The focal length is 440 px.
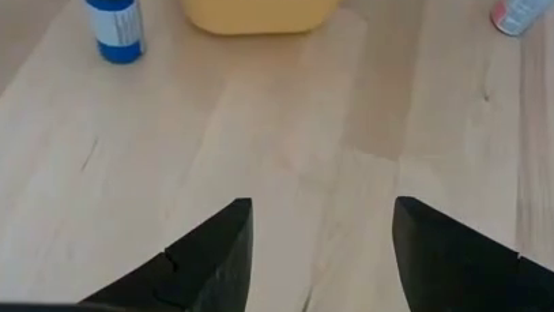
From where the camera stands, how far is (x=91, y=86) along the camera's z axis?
31.0cm

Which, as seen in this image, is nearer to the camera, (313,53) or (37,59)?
(37,59)

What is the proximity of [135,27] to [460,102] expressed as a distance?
259 mm

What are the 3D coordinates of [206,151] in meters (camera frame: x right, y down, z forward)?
(-0.049, -0.003, 0.306)

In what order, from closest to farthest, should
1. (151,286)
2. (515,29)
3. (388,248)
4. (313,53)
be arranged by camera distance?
(151,286) < (388,248) < (313,53) < (515,29)

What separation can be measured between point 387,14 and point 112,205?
27.7 cm

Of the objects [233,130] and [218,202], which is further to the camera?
[233,130]

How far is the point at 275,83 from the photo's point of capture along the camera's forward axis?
33.7cm

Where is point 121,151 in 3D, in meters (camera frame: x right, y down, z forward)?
(-0.105, -0.003, 0.295)

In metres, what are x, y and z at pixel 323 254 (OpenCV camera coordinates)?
(0.030, 0.064, 0.291)

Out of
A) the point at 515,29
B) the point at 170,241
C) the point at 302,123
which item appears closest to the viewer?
the point at 170,241

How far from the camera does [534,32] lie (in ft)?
1.342

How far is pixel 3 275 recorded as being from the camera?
25.3 centimetres

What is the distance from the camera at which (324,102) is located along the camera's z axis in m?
0.338

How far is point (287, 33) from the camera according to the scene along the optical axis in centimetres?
35.8

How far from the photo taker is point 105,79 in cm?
31.4

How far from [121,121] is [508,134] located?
29.9 cm

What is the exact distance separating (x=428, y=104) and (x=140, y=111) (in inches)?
8.76

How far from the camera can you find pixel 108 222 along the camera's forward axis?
10.84 inches

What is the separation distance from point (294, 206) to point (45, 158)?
167mm

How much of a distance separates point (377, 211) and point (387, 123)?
7.3cm

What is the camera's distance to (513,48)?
39.6 centimetres
